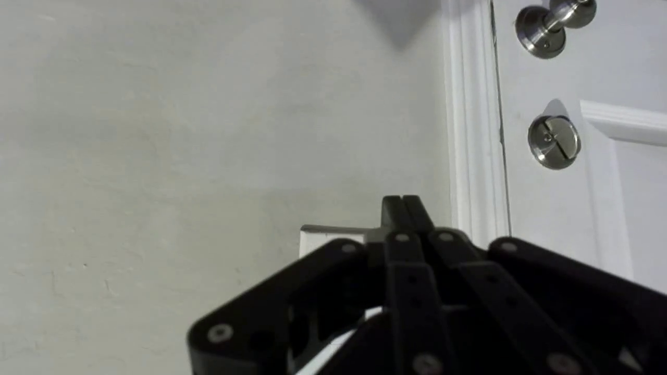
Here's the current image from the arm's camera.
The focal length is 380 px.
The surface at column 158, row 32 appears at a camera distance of 34 centimeters.
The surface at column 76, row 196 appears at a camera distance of 30 centimeters.
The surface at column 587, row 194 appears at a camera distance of 43 centimeters.
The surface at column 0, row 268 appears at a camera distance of 27 centimeters.
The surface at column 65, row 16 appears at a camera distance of 32 centimeters.
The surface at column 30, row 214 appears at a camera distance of 29 centimeters.
